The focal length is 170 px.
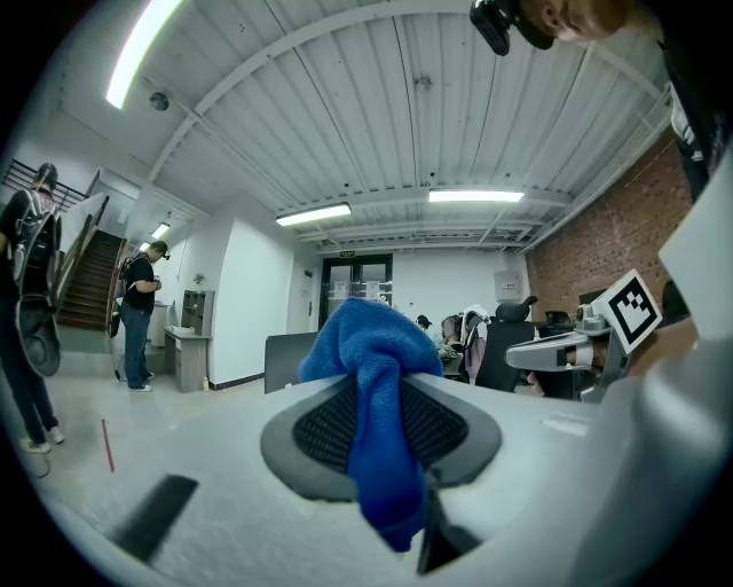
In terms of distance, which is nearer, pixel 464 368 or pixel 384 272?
pixel 464 368

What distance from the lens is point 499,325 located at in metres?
1.030

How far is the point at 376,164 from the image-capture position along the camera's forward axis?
6.195 feet

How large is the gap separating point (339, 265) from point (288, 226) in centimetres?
173.0

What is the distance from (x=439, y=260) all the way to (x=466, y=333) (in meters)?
2.452

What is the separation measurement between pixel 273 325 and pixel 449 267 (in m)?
3.767

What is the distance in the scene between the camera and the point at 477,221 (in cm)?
262.2

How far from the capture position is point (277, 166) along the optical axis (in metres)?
1.819

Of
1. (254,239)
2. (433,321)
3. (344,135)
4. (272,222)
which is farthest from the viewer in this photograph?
(433,321)

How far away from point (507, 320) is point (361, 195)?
241.2cm

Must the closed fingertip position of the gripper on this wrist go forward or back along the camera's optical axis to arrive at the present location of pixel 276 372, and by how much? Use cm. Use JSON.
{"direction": "forward", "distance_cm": 42.9}

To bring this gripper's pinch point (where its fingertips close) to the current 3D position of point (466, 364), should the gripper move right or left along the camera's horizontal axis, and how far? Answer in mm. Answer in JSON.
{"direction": "right", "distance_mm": 969}

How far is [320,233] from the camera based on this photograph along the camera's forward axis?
10.881 ft

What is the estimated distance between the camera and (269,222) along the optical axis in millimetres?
2712

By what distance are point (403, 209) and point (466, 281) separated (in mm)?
2080

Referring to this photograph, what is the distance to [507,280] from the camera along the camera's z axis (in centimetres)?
323.0

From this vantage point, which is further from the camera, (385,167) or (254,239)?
(254,239)

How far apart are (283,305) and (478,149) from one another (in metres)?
3.815

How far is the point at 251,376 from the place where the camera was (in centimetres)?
222.9

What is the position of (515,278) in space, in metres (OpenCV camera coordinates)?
(3.189, -0.247, 3.178)

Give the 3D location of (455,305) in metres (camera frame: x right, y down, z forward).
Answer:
(1.795, 0.351, 3.498)

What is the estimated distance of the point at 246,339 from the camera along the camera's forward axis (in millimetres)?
2239

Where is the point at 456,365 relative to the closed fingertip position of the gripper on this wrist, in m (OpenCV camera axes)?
(0.834, 0.702, 1.431)

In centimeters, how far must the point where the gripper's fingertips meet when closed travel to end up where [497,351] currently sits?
122.6

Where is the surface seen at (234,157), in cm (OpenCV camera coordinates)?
(-172.6, -165.7, 151.4)

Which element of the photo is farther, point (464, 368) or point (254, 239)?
point (254, 239)

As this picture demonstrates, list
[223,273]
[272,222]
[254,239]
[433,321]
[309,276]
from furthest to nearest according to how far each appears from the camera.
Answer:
[309,276] > [433,321] > [272,222] > [254,239] > [223,273]
